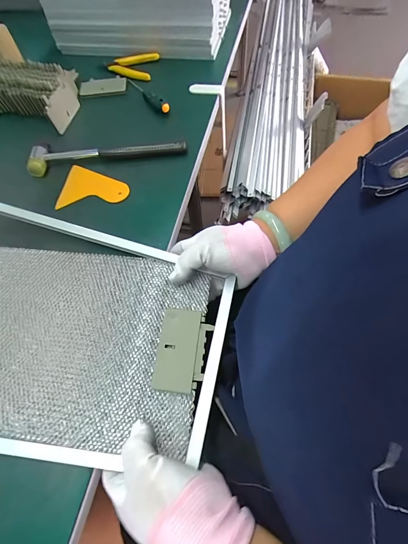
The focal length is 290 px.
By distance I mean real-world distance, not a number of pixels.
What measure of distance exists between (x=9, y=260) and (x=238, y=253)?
28.7 cm

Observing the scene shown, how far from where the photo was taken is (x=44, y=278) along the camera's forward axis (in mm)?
351

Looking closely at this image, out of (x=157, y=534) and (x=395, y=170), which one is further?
(x=157, y=534)

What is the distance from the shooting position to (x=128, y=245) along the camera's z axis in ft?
1.163

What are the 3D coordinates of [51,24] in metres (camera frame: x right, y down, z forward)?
(-0.312, -0.504, 0.591)

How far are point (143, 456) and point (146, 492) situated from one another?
0.023m

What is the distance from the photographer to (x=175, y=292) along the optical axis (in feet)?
1.107

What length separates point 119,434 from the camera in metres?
0.267

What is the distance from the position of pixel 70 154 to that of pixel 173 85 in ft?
0.885

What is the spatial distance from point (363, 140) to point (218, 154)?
1.285 metres

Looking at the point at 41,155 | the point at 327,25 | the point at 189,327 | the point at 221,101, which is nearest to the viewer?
the point at 189,327

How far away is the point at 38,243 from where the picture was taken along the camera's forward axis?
0.391 meters

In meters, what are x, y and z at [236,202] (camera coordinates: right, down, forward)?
(0.068, -0.146, 0.605)

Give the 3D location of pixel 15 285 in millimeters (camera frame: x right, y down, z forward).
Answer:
(-227, 16, 350)

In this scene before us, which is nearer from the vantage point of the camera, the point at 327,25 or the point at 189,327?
the point at 189,327

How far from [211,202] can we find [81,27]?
0.807 meters

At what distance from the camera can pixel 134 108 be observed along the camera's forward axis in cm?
56.0

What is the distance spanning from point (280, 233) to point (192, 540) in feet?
0.893

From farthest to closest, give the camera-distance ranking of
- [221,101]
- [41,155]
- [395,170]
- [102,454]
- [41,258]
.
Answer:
[221,101]
[41,155]
[41,258]
[102,454]
[395,170]

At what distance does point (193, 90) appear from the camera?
0.521 metres

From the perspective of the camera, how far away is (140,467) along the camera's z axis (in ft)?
0.716

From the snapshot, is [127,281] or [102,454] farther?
[127,281]

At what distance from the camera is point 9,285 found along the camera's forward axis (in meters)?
0.350
